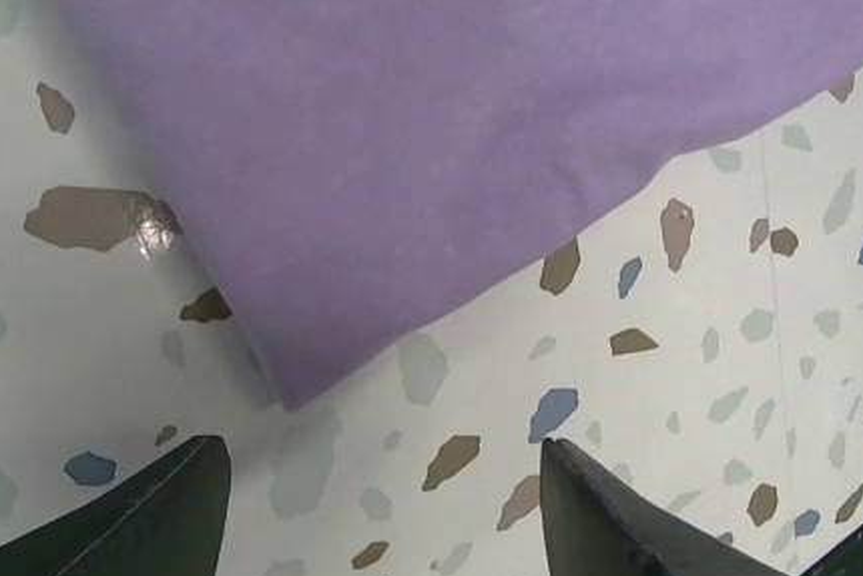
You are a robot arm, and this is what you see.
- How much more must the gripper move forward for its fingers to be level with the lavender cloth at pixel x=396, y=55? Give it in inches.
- 2.3 inches
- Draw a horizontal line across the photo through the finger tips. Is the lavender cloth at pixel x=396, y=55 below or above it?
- above
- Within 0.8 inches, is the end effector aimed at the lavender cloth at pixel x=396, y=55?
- nope
